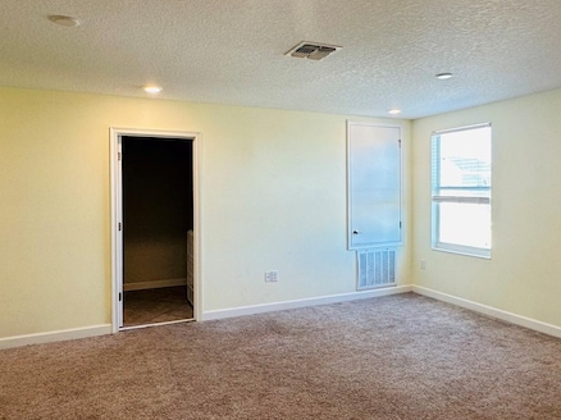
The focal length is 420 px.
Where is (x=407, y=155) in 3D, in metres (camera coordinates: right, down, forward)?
(1.73, -0.75, 5.71)

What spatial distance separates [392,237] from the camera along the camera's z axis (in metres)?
5.64

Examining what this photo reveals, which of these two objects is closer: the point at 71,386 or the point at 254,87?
the point at 71,386

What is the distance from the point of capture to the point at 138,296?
5.68m

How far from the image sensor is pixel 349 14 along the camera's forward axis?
86.6 inches

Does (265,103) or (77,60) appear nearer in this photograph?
(77,60)

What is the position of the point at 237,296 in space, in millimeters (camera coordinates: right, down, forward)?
(-485, 963, 4728)

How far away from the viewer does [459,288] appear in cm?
514

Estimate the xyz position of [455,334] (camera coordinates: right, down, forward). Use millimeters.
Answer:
(1682, 1198, 4134)

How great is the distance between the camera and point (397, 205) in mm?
5656

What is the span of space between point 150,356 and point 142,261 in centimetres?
282

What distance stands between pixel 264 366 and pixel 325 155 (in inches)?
106

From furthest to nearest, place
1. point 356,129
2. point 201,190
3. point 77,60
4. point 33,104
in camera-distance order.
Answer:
point 356,129 > point 201,190 > point 33,104 > point 77,60

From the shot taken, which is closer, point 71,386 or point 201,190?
point 71,386

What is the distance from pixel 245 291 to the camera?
477 cm

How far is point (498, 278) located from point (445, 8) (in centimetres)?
343

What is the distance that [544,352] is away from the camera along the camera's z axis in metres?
3.69

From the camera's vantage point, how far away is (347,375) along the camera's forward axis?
3.24 m

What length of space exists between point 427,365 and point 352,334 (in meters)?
0.84

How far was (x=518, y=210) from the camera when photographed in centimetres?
439

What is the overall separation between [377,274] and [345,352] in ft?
6.81

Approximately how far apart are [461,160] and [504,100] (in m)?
0.89

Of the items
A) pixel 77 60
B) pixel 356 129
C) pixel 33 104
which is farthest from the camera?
pixel 356 129
